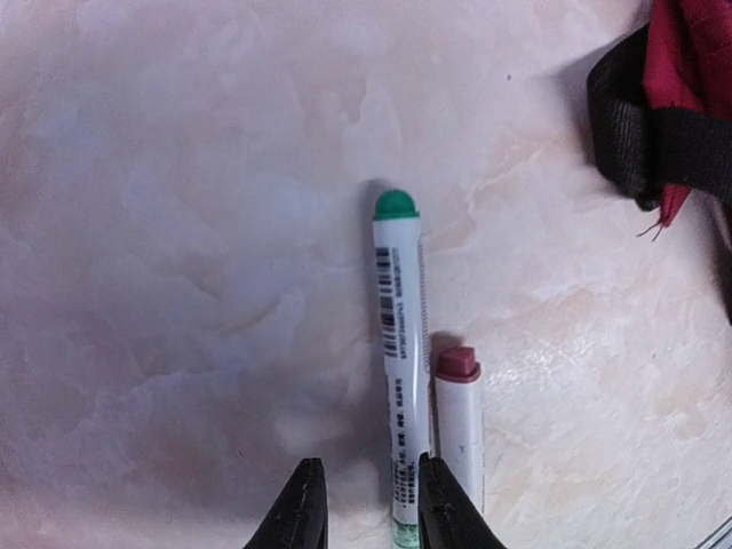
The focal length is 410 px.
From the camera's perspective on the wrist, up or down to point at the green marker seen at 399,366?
Up
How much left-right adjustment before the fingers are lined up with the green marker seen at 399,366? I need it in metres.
Right 0.007 m
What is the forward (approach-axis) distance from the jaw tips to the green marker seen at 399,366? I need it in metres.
0.019 m
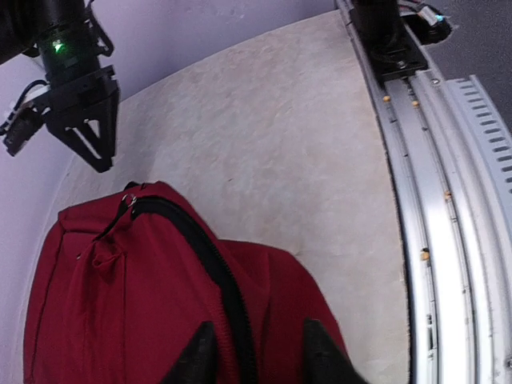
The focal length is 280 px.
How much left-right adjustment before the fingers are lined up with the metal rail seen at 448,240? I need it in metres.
Right 0.148 m
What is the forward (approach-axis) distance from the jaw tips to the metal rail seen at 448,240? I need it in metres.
0.085 m
